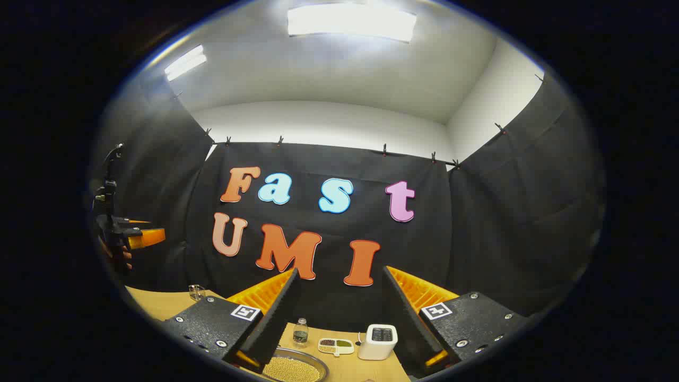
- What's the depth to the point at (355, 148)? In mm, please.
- Approximately 1087mm.
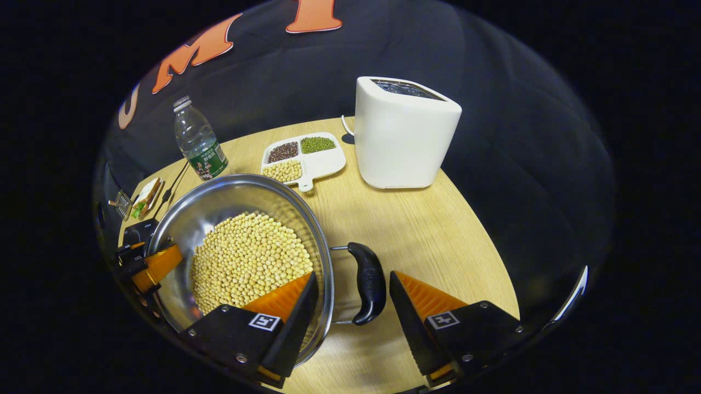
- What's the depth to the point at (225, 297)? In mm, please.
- Approximately 130mm.
